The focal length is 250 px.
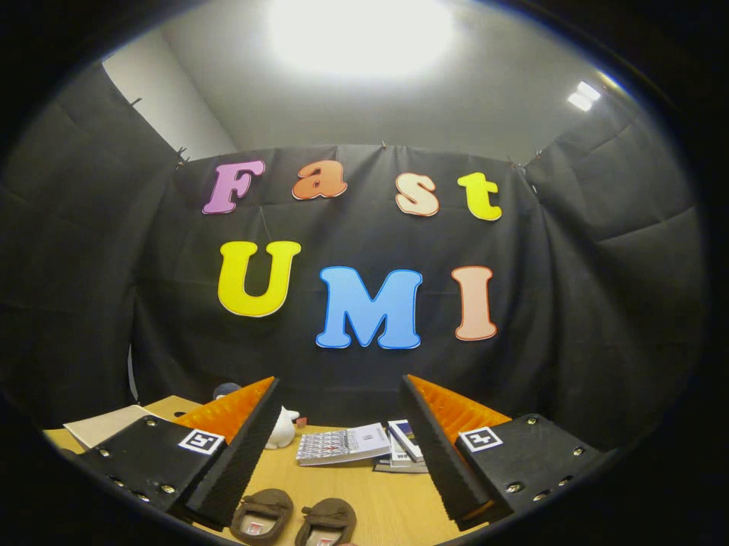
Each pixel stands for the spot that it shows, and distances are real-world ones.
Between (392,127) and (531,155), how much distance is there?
1602mm

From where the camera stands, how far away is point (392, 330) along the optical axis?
815mm

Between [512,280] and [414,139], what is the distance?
2161mm

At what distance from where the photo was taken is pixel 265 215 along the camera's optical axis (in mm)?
960

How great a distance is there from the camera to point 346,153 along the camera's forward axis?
3.492 feet

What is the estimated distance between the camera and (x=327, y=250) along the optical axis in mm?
901

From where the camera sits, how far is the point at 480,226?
0.923 metres

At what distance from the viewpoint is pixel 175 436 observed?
52mm

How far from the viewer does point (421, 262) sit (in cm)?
88.2

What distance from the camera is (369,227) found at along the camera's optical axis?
3.030 feet

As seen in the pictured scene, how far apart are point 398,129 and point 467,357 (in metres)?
2.451

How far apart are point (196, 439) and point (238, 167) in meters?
1.350

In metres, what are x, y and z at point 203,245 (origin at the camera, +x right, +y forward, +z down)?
(-0.694, 0.921, -0.147)

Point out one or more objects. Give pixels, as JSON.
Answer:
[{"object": "table", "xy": [380, 500]}, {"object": "ceiling light", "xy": [359, 30]}]

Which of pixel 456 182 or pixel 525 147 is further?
pixel 525 147

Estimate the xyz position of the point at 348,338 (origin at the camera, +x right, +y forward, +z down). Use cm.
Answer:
(-5.2, 80.9, 25.3)

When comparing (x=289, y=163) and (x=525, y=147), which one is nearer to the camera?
(x=289, y=163)

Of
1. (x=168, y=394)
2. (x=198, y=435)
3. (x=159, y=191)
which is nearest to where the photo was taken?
(x=198, y=435)
